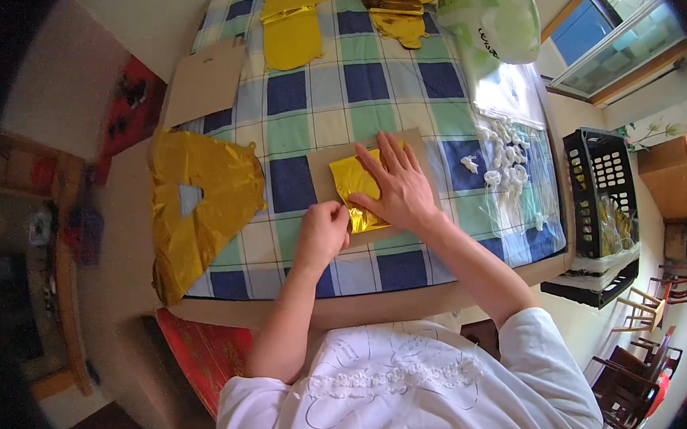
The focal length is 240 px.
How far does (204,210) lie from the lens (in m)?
0.390

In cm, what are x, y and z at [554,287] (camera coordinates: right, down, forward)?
(58.7, 20.7, 46.4)

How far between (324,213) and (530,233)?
1.260 ft

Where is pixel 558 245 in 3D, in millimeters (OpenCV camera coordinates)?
(443, 64, 352)

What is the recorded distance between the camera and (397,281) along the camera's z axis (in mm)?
364

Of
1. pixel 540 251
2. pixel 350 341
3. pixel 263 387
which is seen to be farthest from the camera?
pixel 540 251

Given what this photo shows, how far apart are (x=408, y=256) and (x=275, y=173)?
9.98 inches

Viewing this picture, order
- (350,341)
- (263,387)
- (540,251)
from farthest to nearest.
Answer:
(540,251)
(350,341)
(263,387)

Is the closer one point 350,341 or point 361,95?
point 350,341

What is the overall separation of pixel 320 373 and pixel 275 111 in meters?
0.410

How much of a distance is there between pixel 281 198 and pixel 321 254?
132 millimetres

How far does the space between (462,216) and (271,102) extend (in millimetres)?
393

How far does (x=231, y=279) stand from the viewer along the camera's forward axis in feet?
1.235

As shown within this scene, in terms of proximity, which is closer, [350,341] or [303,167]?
[350,341]

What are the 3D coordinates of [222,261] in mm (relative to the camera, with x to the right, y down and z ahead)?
(-212, 80, 380)

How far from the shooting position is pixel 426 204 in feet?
1.126

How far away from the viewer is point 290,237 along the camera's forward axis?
0.377m

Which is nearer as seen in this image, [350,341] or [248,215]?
[350,341]

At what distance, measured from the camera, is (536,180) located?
0.378 m

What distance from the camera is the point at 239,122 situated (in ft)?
1.298

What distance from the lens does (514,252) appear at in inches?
13.83

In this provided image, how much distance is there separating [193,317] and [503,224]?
0.620m

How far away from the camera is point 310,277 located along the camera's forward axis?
11.65 inches
